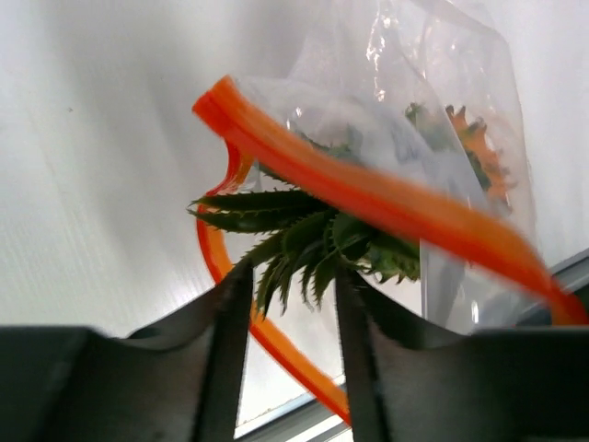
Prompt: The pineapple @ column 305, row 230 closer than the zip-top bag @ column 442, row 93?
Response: Yes

